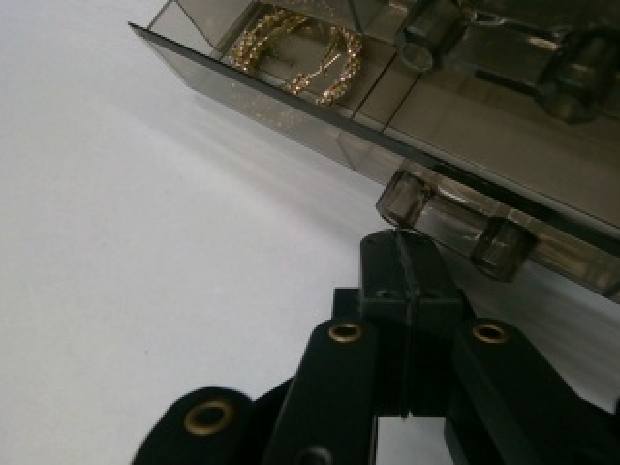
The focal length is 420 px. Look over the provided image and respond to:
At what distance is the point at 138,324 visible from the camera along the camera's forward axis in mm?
138

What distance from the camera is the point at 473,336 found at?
0.064 metres

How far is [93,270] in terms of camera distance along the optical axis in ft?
0.501

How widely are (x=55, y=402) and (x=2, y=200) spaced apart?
3.58 inches

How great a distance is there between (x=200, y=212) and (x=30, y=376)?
0.259 ft

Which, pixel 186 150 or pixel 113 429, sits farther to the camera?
pixel 186 150

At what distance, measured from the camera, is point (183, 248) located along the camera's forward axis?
0.462 ft

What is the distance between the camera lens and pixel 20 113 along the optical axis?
199 mm

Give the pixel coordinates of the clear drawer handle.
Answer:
[454,219]

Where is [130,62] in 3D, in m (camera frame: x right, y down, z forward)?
(-0.074, -0.070, 0.182)

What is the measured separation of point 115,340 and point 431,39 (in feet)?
0.418

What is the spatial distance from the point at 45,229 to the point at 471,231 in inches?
6.24

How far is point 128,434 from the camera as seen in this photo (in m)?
0.127

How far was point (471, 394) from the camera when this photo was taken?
0.195ft

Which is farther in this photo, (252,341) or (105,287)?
(105,287)

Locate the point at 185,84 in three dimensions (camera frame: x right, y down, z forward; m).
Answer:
(-0.047, -0.056, 0.164)

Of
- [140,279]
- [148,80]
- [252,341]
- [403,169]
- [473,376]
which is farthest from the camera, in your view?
[148,80]

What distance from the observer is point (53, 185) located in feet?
0.575
